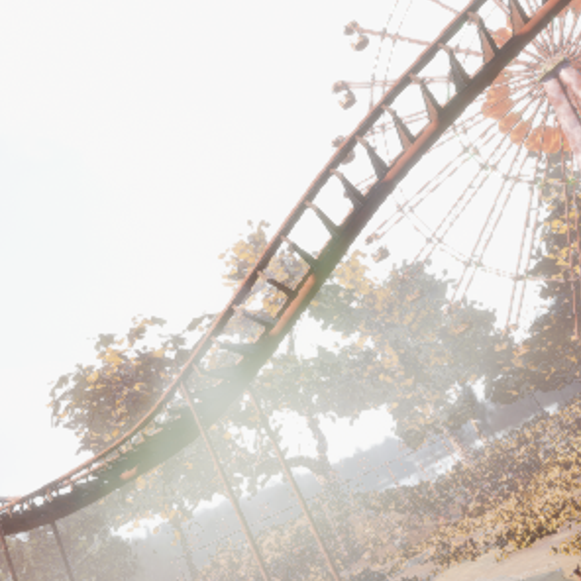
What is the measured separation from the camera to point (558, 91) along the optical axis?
173ft

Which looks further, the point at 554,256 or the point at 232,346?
the point at 554,256

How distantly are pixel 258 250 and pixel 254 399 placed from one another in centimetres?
5770

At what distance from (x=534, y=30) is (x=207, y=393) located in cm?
1145

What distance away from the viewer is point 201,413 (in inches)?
658

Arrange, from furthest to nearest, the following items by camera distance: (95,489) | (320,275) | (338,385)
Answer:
(338,385)
(95,489)
(320,275)

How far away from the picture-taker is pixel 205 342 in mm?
14994

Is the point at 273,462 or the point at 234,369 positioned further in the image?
the point at 273,462

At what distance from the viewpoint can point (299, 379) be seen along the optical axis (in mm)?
58251

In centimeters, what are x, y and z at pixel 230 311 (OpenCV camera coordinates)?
(-153, 54, 1477)

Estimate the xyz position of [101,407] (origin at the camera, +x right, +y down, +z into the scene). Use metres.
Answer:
(-16.81, 10.35, 52.44)

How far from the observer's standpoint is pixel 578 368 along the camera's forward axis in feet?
230

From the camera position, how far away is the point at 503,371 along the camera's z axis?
84295 millimetres

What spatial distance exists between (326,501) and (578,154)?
37116 millimetres

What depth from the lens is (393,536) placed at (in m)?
50.0

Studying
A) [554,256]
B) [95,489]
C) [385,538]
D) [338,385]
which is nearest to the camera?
[95,489]

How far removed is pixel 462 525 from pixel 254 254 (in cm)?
3960

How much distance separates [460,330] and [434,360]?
22.8 meters

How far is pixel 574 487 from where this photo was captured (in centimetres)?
3827

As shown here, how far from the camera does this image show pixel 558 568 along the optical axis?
24.0 meters

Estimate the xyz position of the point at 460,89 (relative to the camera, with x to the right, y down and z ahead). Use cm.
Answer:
(383, -469, 1605)

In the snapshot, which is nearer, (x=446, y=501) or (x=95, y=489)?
(x=95, y=489)

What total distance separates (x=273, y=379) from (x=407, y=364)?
14.1 m
